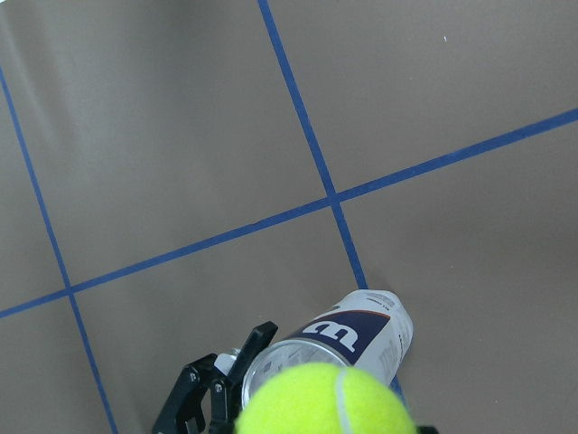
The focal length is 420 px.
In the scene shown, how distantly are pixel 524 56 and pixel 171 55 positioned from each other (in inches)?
14.51

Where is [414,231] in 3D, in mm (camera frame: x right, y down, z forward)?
(124, 15, 410)

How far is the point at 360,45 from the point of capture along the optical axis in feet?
1.349

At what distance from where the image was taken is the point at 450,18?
1.252 feet

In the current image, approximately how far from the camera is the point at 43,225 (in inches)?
23.02

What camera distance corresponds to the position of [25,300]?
61.3 centimetres

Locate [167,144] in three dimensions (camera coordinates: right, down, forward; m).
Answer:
(-0.146, -0.086, 0.500)

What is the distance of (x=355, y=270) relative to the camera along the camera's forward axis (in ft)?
1.427

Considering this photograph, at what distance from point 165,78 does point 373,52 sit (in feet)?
0.800

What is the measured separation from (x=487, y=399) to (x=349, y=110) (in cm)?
31.2

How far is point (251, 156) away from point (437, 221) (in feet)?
0.681

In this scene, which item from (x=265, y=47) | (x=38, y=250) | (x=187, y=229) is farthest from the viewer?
(x=38, y=250)

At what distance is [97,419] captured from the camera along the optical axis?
0.586 m

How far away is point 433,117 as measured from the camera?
0.394 metres

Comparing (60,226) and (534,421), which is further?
(60,226)

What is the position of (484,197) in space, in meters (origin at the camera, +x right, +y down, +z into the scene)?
(0.181, -0.017, 0.385)

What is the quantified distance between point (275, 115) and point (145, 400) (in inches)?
16.02

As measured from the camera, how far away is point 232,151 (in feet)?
1.546

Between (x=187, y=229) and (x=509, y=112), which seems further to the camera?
(x=187, y=229)

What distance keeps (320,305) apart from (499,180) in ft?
0.712

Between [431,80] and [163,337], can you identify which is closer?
[431,80]

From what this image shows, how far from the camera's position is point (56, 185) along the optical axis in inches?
22.42

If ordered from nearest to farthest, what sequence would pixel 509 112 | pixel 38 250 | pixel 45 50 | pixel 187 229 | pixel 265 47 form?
pixel 509 112 → pixel 265 47 → pixel 187 229 → pixel 45 50 → pixel 38 250
